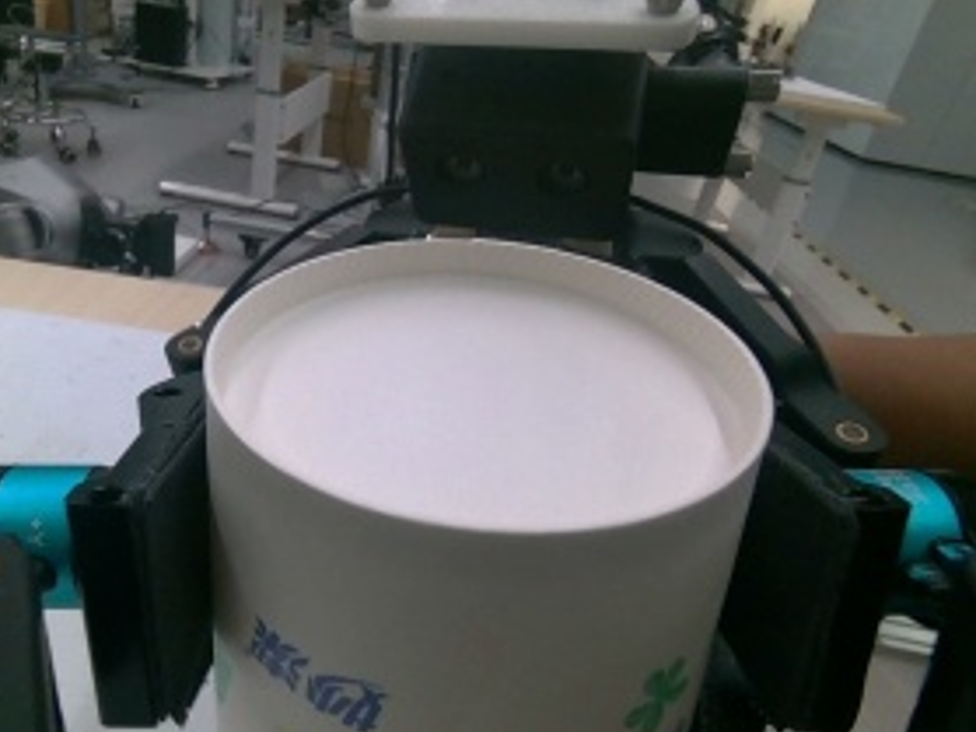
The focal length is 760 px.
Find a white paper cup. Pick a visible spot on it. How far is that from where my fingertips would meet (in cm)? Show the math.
Where the fingertips would meet: at (446, 466), depth ≈ 11.4 cm
White paper cup: at (491, 422), depth ≈ 7.6 cm
Ahead = object depth - fingertip depth = 7.6 - 11.4 = -3.8 cm
Right of the fingertips ≈ 0.1 cm
Down from the fingertips ≈ -0.7 cm
Straight-line distance = √(ahead² + right² + down²) = √((-3.8)² + 0.1² + (-0.7)²) = 3.9 cm
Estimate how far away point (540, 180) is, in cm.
14.7
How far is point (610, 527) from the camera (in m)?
0.06
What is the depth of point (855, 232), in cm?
349.8
